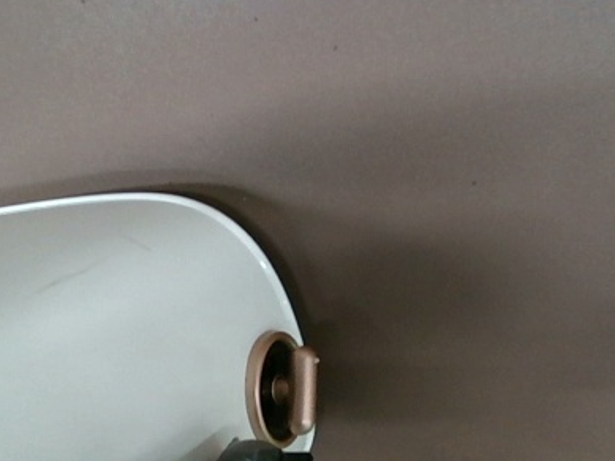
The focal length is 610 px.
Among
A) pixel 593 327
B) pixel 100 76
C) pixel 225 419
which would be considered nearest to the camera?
pixel 225 419

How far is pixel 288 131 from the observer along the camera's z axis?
0.216m

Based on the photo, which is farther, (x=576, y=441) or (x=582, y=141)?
(x=576, y=441)

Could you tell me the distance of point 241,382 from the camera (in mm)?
185

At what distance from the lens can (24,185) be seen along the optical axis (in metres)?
0.264

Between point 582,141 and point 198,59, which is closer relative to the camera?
point 582,141

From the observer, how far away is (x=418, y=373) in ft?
0.758

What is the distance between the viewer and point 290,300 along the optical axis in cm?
23.9

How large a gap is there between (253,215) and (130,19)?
0.081 m

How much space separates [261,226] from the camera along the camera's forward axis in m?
0.232

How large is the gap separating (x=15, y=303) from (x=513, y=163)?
150mm

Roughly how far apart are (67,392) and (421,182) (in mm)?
127

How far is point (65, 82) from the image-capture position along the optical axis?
24.0cm

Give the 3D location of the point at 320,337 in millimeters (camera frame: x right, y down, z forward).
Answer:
(5, 43, 240)

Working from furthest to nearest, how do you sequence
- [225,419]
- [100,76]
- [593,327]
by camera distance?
1. [100,76]
2. [593,327]
3. [225,419]

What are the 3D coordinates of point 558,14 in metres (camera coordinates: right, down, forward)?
(0.072, -0.062, 0.177)

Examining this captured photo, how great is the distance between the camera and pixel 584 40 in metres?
0.177

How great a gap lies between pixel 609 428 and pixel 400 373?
7.8cm

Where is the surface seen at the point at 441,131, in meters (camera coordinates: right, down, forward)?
(0.044, -0.032, 0.199)

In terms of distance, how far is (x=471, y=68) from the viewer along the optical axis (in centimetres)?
19.0

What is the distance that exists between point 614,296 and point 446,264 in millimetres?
56

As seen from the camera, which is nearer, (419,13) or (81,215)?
(419,13)

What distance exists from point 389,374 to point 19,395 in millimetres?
142
